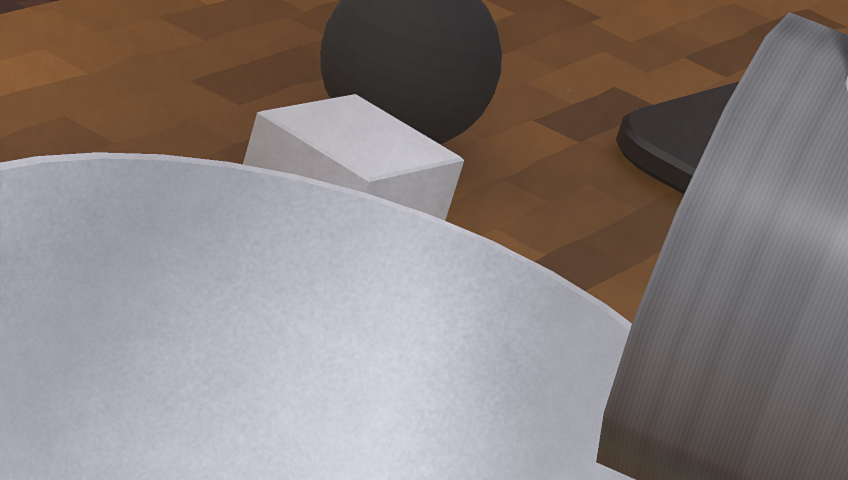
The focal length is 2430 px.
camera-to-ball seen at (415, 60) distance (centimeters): 73.1
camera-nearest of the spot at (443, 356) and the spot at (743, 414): spot at (743, 414)
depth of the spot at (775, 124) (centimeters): 26.9
